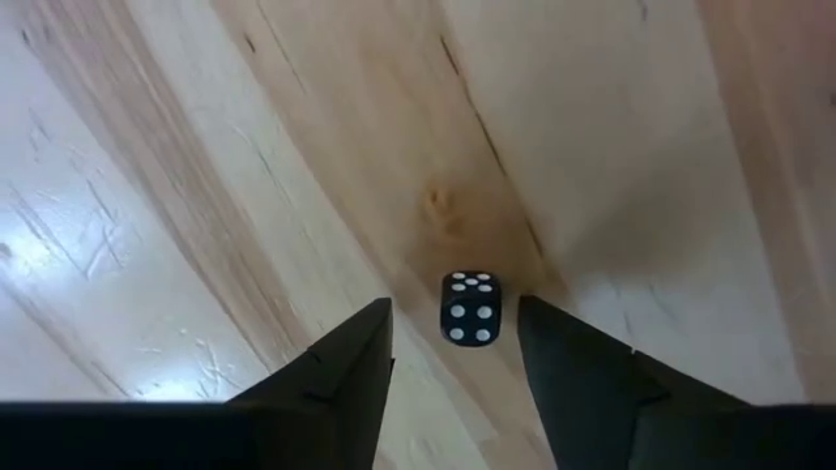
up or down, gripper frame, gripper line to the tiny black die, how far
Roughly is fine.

up by 1 cm

